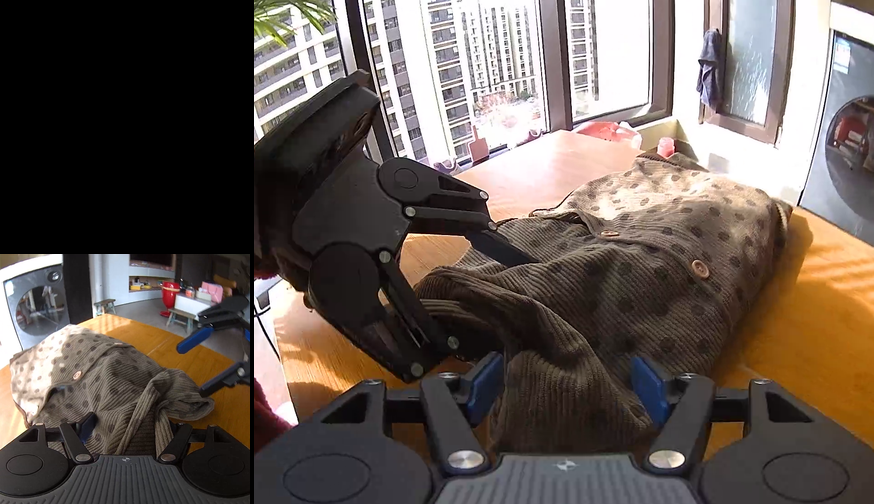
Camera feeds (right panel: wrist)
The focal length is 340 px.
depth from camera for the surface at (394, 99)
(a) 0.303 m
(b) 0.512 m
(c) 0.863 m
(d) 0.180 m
(c) 0.863 m

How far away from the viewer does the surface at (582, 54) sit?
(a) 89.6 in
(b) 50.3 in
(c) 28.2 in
(b) 50.3 in

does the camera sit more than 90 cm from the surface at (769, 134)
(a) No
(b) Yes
(b) Yes

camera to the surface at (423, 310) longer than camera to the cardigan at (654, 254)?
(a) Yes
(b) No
(b) No

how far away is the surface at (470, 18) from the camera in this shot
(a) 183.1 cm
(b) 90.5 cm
(b) 90.5 cm

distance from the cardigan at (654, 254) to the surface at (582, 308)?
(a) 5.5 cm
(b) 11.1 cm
(a) 5.5 cm

